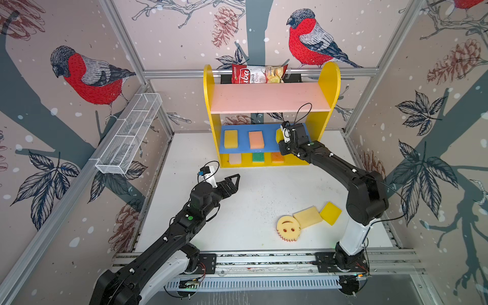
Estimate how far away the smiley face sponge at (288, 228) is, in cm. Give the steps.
Physical span ≈ 10.2 cm
Edges: (280, 236), (296, 220)
Apparent span = √((296 - 280)² + (236 - 220)²) = 23 px
Focal length ≈ 180 px
Distance = focal length × physical span / apparent span = 180 × 10.2 / 23 = 79.8 cm
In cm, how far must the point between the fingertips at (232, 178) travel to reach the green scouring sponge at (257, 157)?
30.9
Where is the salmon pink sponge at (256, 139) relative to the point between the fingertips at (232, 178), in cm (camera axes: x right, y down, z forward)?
11.0, -17.6, 17.4
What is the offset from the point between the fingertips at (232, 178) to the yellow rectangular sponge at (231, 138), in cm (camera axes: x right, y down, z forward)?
-2.4, -17.8, 18.3
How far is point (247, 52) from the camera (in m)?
0.91
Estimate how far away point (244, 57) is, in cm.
91.7
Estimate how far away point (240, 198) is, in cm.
92.7
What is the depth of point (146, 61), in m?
0.92
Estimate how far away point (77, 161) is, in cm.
63.2
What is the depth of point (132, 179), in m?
0.89
